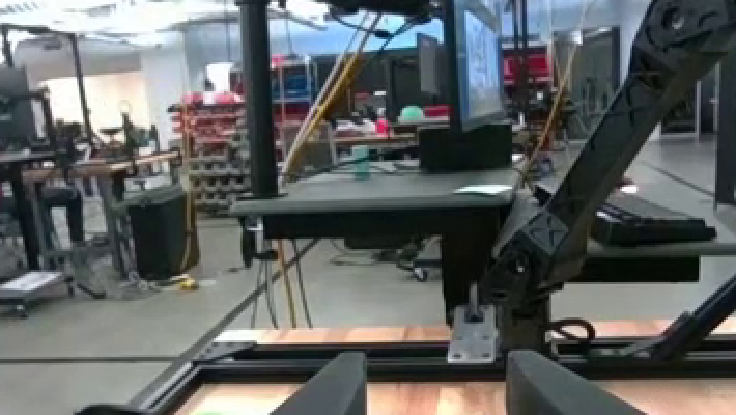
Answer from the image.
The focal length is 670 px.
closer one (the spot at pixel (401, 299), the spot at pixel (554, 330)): The spot at pixel (554, 330).
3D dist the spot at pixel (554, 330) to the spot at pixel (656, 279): 31 centimeters.
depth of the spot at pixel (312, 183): 129 centimeters.
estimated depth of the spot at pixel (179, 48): 530 centimeters.
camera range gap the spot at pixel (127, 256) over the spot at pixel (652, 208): 363 centimeters.
